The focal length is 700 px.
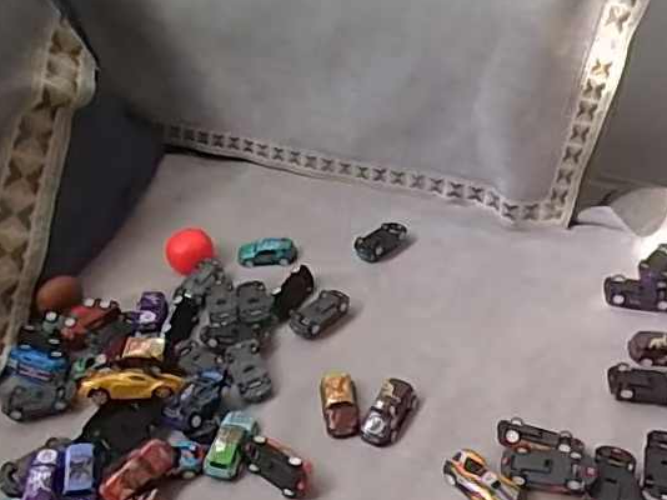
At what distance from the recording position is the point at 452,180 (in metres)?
0.833

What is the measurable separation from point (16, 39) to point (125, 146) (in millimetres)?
180

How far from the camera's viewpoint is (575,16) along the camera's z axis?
2.284 ft

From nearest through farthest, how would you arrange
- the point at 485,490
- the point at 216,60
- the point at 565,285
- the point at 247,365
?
the point at 485,490 → the point at 247,365 → the point at 565,285 → the point at 216,60

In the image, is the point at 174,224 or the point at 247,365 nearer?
the point at 247,365

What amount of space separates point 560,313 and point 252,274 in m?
0.320

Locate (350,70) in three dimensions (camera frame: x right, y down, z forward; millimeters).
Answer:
(19, -205, 824)

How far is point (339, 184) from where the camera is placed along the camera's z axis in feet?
2.977

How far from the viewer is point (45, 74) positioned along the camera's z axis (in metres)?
0.800

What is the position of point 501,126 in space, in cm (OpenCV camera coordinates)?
(17.8, -12.9, 75.6)

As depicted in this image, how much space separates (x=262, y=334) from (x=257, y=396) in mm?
78

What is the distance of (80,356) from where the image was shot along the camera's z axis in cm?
67.0

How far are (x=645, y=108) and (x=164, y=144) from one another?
2.766ft

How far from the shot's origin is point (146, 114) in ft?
3.325

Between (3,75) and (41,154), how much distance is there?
0.089 meters

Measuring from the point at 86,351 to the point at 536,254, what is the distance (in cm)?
47.4

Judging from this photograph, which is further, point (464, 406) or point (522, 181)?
point (522, 181)

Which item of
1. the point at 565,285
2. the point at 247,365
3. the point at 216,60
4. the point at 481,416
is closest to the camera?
the point at 481,416

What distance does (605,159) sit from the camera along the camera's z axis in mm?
1343

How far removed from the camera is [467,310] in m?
0.685

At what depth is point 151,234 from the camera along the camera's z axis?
0.846 metres

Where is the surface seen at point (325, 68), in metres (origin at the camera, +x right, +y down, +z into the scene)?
(-0.010, -0.210, 0.832)

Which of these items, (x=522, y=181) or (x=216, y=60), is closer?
(x=522, y=181)
